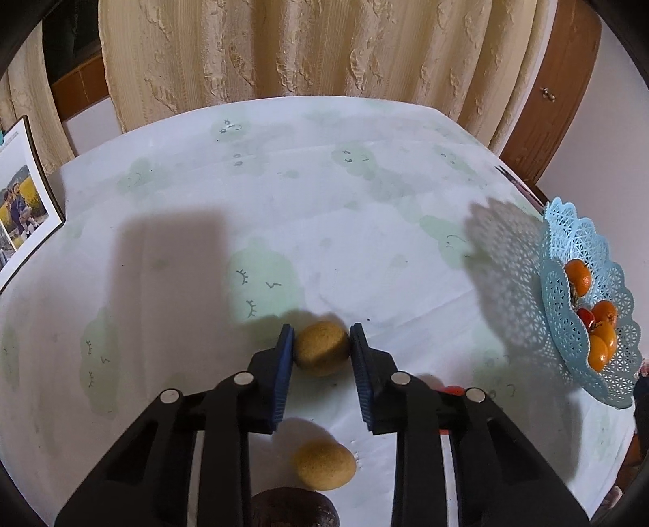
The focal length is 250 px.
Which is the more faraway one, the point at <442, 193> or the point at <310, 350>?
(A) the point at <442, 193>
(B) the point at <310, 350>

A

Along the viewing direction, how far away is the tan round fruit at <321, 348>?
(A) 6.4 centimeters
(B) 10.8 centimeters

B

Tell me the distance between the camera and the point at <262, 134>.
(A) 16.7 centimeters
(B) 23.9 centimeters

B

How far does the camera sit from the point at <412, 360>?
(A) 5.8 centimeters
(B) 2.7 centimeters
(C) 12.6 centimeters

C

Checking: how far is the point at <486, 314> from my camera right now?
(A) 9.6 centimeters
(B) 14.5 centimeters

B

